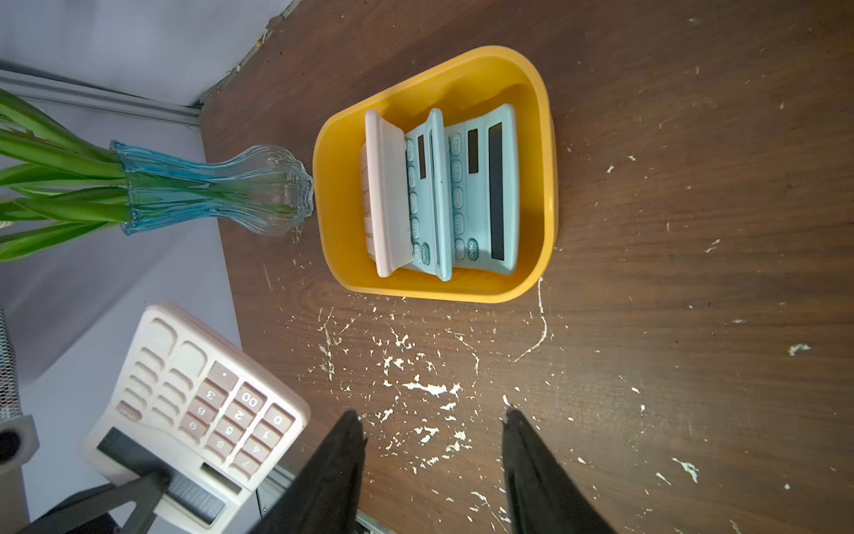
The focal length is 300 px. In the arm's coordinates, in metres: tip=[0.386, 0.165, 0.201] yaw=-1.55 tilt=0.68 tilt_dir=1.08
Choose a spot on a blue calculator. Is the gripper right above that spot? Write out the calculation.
Blue calculator: pixel (481, 139)
Going straight down, the gripper lands at: (562, 296)
Offset right in the picture ≈ -0.061 m
Offset up in the picture ≈ 0.117 m
Picture right, in the arm's axes = (cos(yaw), sin(yaw)) = (cos(-1.55), sin(-1.55)) = (0.021, -1.000)
Picture up, in the arm's axes = (-sin(yaw), cos(yaw)) = (1.000, 0.021)
Move = offset right × picture right + offset up × picture up = -0.061 × (0.021, -1.000) + 0.117 × (1.000, 0.021) = (0.116, 0.063) m
Target = tip + move = (0.386, 0.165) + (0.116, 0.063) = (0.502, 0.228) m
Distance to move = √(0.116² + 0.063²) = 0.132 m
Lined up (within 0.02 m)? 0.132 ≥ 0.02, so no
